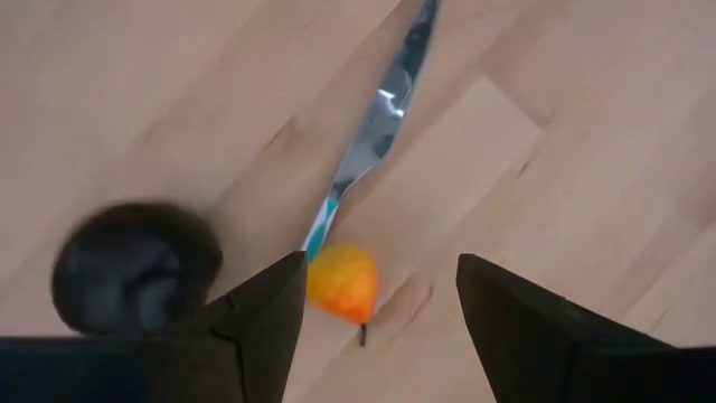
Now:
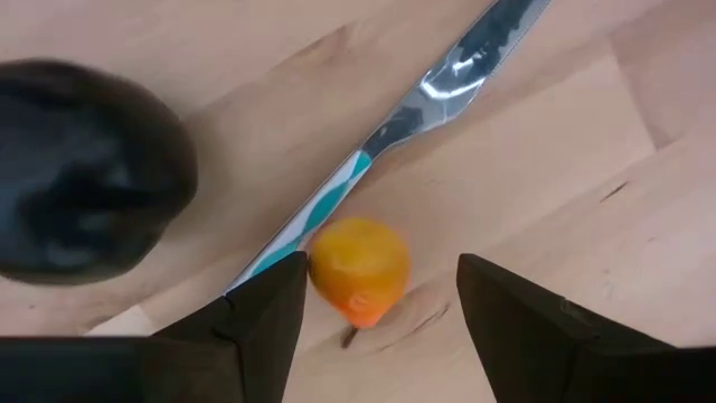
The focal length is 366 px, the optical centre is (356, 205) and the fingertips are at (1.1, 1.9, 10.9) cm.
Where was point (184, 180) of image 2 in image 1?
[211, 255]
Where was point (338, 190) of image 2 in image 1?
[320, 229]
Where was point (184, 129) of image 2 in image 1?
[203, 221]
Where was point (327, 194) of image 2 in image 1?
[313, 234]
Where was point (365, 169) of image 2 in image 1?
[335, 209]
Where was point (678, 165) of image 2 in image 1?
[562, 135]
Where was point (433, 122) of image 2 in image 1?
[373, 162]
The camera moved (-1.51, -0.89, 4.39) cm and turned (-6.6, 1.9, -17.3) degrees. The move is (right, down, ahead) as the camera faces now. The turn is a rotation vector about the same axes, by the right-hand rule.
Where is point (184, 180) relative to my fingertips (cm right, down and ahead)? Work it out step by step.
In image 1: (211, 255)
Lens distortion: small
Corrected for the turn = (211, 255) rotated by (6.6, -1.9, 17.3) degrees = (195, 166)
Shift in y = 166 - 180 = -14 px
Pixels from centre = 166 - 205 = -39 px
Depth = (focal length · move down - pixels from centre · move ahead) / shift = (366 · (-0.89) - (-39) · 4.39) / (-14) = (-325.74 - (-171.21)) / (-14) = -154.53 / (-14) = 11.0 cm
Right of the camera = (x - centre x) · depth / focal length = (184 - 356) · 11.0 / 366 = -5.2 cm
Down from the camera = (y - centre y) · depth / focal length = (180 - 205) · 11.0 / 366 = -0.8 cm
From the fingertips = (right, down, depth) - fingertips = (-5.2, -0.8, 11.0) - (1.1, 1.9, 10.9) = (-6.3, -2.7, 0.1) cm
Between the fingers? no
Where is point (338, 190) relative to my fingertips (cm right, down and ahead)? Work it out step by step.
In image 1: (320, 229)
Lens distortion: small
Corrected for the turn = (320, 229) rotated by (6.6, -1.9, 17.3) degrees = (309, 174)
Shift in x = 309 - 338 = -29 px
Pixels from centre = 309 - 356 = -47 px
Depth = (focal length · move right - pixels from centre · move ahead) / shift = (366 · (-1.51) - (-47) · 4.39) / (-29) = (-552.66 - (-206.33)) / (-29) = -346.33 / (-29) = 11.9 cm
Right of the camera = (x - centre x) · depth / focal length = (338 - 356) · 11.9 / 366 = -0.6 cm
Down from the camera = (y - centre y) · depth / focal length = (190 - 205) · 11.9 / 366 = -0.5 cm
From the fingertips = (right, down, depth) - fingertips = (-0.6, -0.5, 11.9) - (1.1, 1.9, 10.9) = (-1.7, -2.4, 1.0) cm
Between the fingers? no
